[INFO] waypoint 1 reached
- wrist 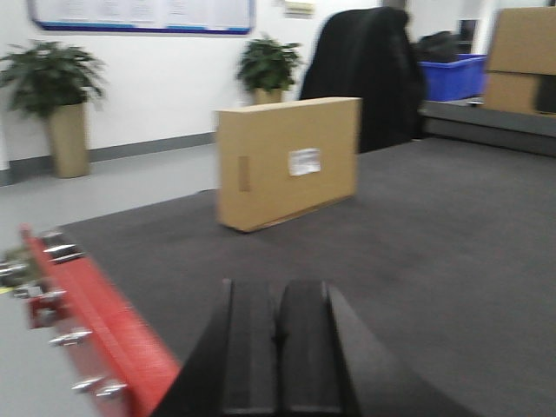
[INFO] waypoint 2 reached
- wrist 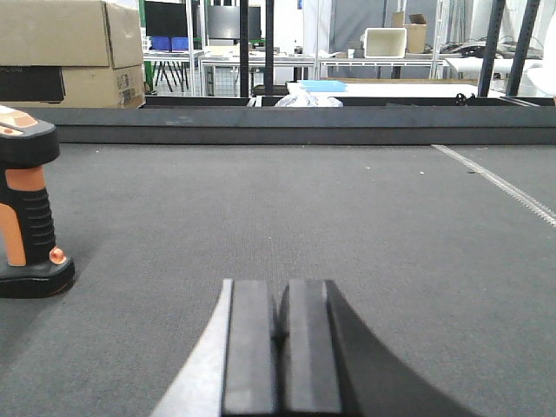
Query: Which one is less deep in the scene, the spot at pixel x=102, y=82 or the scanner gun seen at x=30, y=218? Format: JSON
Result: {"result": "scanner gun seen at x=30, y=218"}
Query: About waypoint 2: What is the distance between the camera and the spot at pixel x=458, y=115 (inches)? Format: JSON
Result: {"result_in": 36.1}
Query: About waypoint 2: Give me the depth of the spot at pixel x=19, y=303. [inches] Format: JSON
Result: {"result_in": 15.6}
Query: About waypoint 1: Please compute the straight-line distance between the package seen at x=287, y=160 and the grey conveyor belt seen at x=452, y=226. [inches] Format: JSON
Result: {"result_in": 10.6}
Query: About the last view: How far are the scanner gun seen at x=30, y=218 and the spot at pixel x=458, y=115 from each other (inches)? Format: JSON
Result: {"result_in": 32.4}
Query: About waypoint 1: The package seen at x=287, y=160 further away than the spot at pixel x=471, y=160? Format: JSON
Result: {"result": false}
